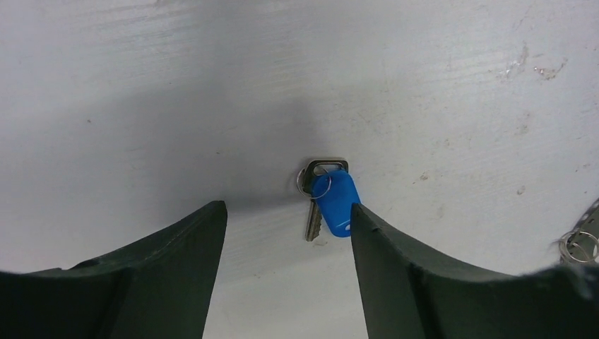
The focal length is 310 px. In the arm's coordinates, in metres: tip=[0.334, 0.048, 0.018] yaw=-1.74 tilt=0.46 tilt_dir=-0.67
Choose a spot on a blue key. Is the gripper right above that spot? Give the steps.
Blue key: at (335, 200)
Going straight down, the gripper lands at: (282, 194)
Offset right in the image ≈ 0.028 m
Offset up in the image ≈ -0.004 m
Image right, in the arm's axes = (cos(yaw), sin(yaw)) = (cos(-1.74), sin(-1.74)) = (-0.168, -0.986)
Image up, in the arm's axes = (-sin(yaw), cos(yaw)) = (0.986, -0.168)
Move = offset right · image right + offset up · image up = 0.028 · (-0.168, -0.986) + (-0.004) · (0.986, -0.168) = (-0.009, -0.027) m
New position = tip + move = (0.334, 0.048) + (-0.009, -0.027) = (0.325, 0.021) m
Length of the move = √((-0.009)² + (-0.027)²) = 0.028 m
Lined up (within 0.02 m)? 0.028 ≥ 0.02, so no
